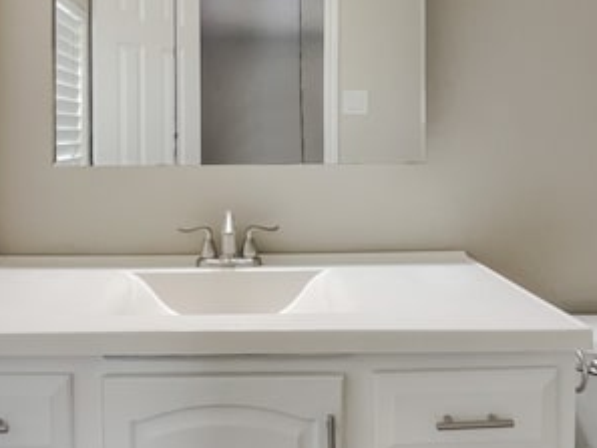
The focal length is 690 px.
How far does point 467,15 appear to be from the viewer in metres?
1.67

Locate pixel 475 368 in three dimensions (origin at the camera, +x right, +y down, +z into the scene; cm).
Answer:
(28, 23, 112)

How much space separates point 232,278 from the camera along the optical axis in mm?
1586

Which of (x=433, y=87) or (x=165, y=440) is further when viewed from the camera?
(x=433, y=87)

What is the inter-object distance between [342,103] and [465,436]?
83 cm

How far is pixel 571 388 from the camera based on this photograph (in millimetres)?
1136

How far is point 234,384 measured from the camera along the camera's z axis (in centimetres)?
110

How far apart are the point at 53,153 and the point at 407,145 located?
0.86m

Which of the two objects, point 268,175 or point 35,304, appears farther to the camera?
point 268,175

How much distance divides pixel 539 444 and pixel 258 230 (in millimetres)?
811

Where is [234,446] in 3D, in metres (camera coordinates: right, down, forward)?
(-0.10, 0.35, 1.11)

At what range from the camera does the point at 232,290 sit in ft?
5.20

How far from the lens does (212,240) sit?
5.49 feet

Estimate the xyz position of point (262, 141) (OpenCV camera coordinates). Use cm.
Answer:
(-9, -20, 165)

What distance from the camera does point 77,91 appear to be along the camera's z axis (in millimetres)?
1642

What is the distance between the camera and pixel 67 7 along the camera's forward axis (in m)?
1.63

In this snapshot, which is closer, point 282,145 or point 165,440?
point 165,440

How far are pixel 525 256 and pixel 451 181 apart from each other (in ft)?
0.87

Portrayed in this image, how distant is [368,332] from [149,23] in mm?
956

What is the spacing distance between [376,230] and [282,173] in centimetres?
27

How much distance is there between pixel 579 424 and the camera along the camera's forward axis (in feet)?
5.00
